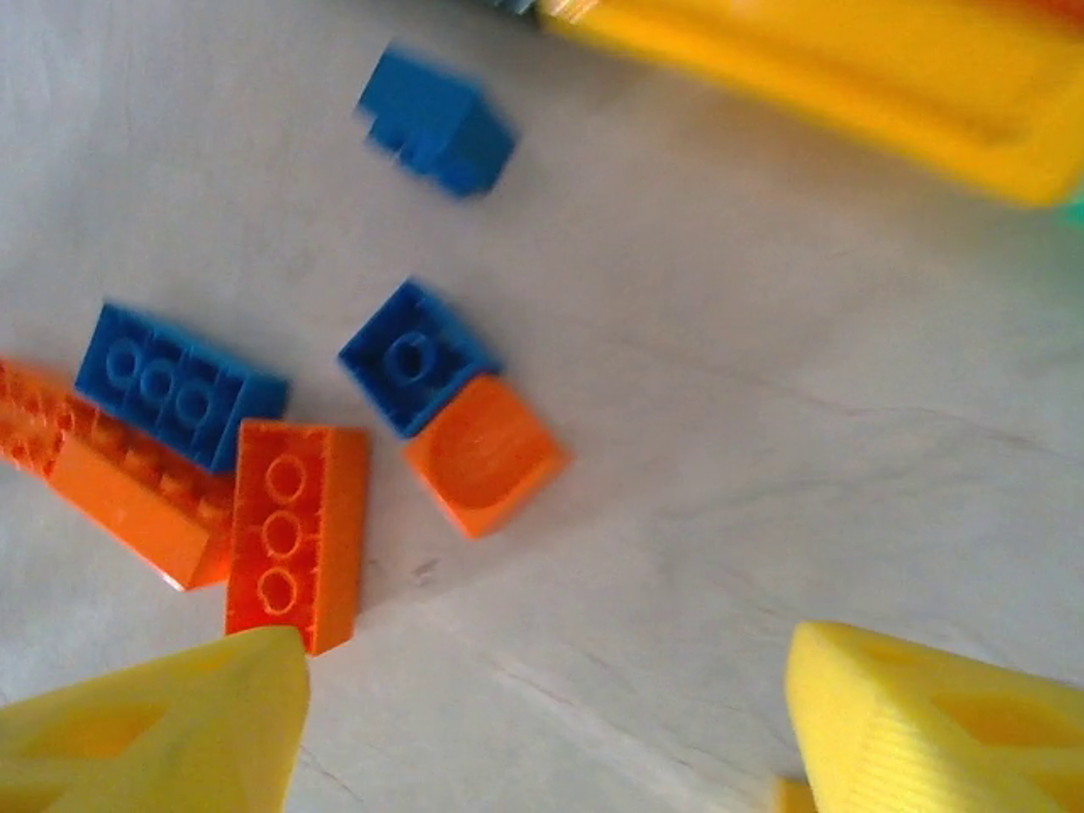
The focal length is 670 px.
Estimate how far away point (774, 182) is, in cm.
17.3
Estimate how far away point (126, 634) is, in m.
0.233
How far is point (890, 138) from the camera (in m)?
0.136
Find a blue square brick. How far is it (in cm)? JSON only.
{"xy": [410, 356], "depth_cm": 18.4}
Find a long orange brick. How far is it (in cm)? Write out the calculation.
Location: (297, 529)
Edge pixels: (233, 533), (363, 543)
Size in pixels = √((363 − 233)² + (543 − 533)²) = 130 px
True size ≈ 3.7 cm
Distance = focal length × true size ÷ size in pixels = 670 × 3.7 ÷ 130 = 19.1 cm
